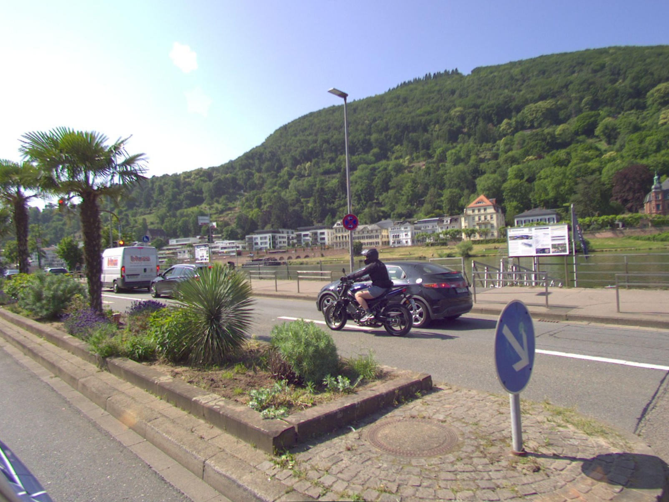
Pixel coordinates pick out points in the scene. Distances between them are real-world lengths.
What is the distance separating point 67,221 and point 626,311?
12240mm

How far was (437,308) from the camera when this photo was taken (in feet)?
24.8

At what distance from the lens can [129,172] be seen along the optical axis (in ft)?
27.8

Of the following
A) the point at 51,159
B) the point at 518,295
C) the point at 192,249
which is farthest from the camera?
the point at 192,249

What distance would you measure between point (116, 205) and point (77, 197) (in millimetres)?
804

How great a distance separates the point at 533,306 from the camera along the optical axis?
11.0 metres

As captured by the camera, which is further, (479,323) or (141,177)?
(479,323)

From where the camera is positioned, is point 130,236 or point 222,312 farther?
point 130,236

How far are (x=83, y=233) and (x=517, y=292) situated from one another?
12297mm

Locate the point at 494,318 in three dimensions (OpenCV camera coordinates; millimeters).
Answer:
(3973, 1634, 10388)

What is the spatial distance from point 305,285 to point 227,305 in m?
6.38

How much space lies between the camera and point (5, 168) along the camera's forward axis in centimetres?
1248

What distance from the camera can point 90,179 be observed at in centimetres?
876

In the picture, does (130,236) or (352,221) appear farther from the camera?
(130,236)

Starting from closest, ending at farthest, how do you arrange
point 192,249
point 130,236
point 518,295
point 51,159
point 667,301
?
point 51,159
point 667,301
point 518,295
point 192,249
point 130,236

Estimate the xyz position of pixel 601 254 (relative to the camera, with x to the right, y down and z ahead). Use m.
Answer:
(8.46, 0.11, 13.17)

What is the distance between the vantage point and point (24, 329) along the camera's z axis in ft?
27.8

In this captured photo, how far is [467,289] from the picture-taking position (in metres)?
9.29

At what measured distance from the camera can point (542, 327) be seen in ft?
28.5

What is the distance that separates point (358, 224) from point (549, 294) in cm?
658

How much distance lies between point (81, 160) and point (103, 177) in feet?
1.53

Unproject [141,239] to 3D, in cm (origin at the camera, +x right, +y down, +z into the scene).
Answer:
(-1671, -91, 3611)

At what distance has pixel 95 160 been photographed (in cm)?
820
